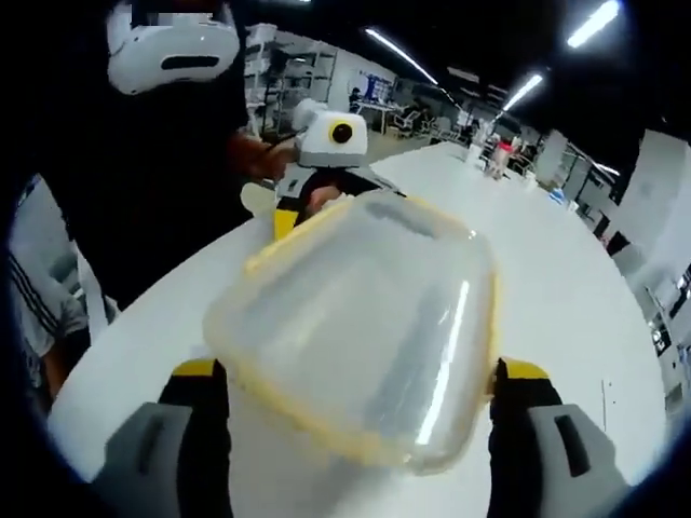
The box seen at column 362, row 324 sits 19 centimeters from the camera.
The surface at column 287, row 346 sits 16 centimeters from the camera.
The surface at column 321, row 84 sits 379 centimeters from the camera.
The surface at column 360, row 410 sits 13 centimeters from the camera.
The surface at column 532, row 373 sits 7 centimeters from the camera.
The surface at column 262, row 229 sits 27 centimeters from the camera.
